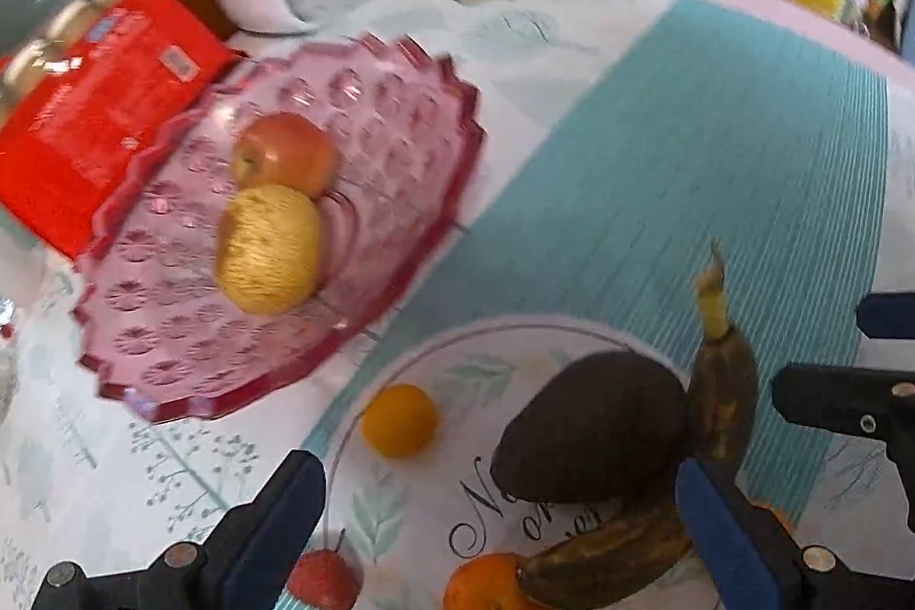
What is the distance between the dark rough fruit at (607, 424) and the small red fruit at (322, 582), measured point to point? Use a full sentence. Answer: Taking depth into account, the dark rough fruit at (607, 424) and the small red fruit at (322, 582) are 13.5 cm apart.
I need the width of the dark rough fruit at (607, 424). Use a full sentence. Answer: A gripper closing on the dark rough fruit at (607, 424) needs an opening of about 7.4 cm.
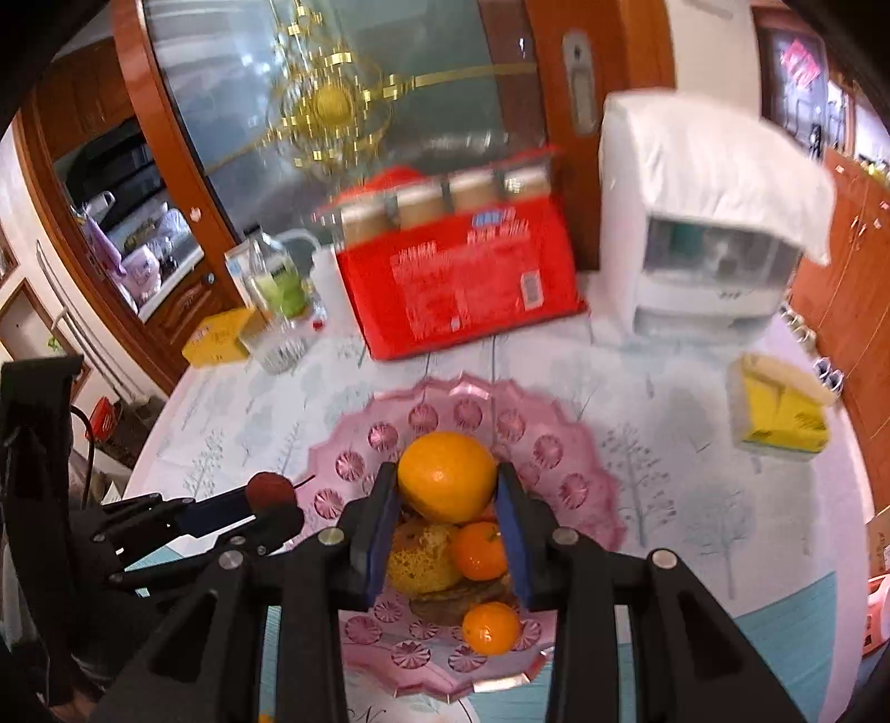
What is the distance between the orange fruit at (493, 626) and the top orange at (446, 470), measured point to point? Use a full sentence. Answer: Taking depth into account, the orange fruit at (493, 626) and the top orange at (446, 470) are 14.8 cm apart.
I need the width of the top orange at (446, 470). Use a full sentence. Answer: A gripper closing on the top orange at (446, 470) needs an opening of about 3.3 cm.
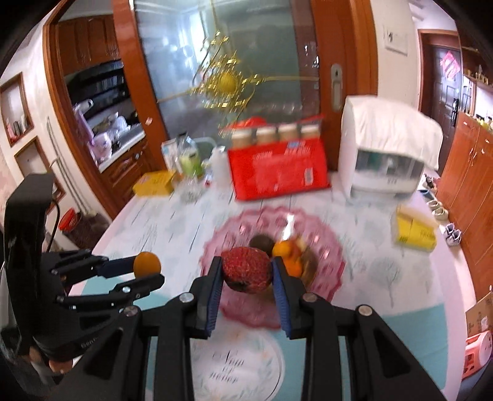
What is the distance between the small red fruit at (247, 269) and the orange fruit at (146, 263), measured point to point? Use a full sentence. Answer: Taking depth into account, the small red fruit at (247, 269) and the orange fruit at (146, 263) are 11.5 cm apart.
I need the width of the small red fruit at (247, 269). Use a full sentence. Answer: A gripper closing on the small red fruit at (247, 269) needs an opening of about 3.0 cm.
